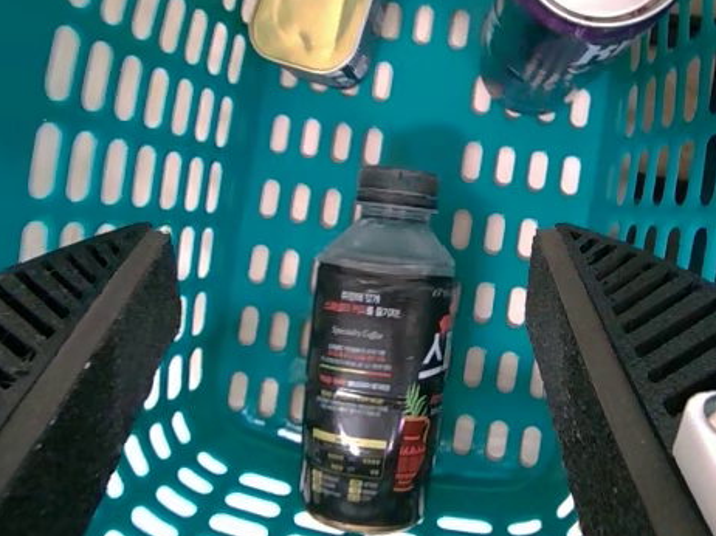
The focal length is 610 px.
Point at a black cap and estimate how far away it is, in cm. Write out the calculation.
Pixel: (413, 188)
Edges: (358, 183), (436, 191)
Size in pixels = sqrt((436 - 358)^2 + (191 - 183)^2) = 78 px
Real size: about 3.7 cm
Depth = focal length * real size / size in pixels = 610 * 3.7 / 78 = 28.9 cm
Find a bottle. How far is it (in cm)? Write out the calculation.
Pixel: (385, 295)
Edges: (355, 530), (402, 169)
Size in pixels = sqrt((402 - 355)^2 + (530 - 169)^2) = 364 px
Real size: about 16.0 cm
Depth = focal length * real size / size in pixels = 610 * 16.0 / 364 = 26.8 cm
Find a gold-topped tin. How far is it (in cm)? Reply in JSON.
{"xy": [316, 24], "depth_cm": 29.3}
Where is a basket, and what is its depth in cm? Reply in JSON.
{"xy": [86, 95], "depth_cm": 21.7}
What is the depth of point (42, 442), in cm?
6.9
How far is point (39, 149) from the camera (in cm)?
20.1
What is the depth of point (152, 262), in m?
0.105
